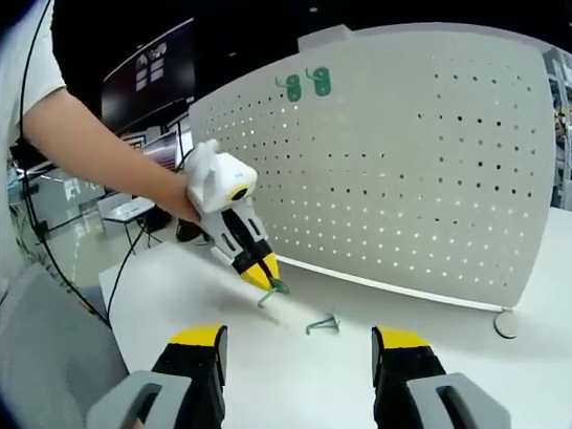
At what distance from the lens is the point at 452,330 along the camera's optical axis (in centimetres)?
19.9

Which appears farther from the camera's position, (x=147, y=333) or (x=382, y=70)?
(x=147, y=333)

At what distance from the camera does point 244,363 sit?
0.218 m

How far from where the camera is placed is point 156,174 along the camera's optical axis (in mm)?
259

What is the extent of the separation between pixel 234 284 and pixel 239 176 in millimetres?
226

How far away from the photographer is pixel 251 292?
35.7 cm

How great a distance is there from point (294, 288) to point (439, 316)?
0.768 ft

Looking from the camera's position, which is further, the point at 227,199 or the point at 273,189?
the point at 273,189

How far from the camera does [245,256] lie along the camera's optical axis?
275 millimetres

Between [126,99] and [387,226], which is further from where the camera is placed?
[126,99]

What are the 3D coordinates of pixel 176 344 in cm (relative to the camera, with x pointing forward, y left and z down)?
(7.8, 5.0, 5.8)

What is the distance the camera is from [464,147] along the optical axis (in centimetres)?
18.6

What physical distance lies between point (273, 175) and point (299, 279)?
0.188 meters

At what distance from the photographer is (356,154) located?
11.10 inches

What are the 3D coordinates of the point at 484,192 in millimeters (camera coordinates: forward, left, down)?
(184, -234, -30)

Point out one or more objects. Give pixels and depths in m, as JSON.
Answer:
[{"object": "white perforated mounting board", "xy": [419, 176], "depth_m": 0.236}, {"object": "green hook", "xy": [276, 287], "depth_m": 0.276}]

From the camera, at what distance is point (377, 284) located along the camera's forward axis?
0.320m

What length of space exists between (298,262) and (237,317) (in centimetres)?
16.6
